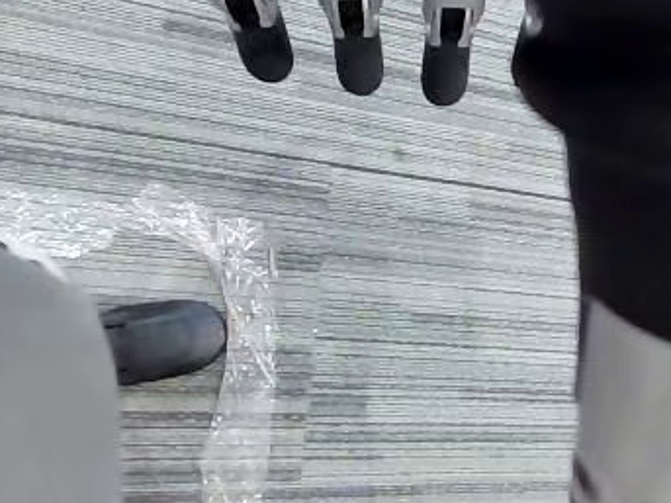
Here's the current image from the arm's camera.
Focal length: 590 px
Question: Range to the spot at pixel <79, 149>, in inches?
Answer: It's about 21.7 inches away.

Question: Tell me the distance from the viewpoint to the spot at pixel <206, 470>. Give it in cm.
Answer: 56.2 centimeters or so.

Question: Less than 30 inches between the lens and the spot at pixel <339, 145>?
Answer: Yes

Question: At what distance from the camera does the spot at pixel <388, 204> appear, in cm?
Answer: Maybe 61.4 centimeters.

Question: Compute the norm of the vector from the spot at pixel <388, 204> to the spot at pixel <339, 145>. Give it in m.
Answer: Just about 0.080 meters.

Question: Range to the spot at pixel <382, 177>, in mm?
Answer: About 613 millimeters.

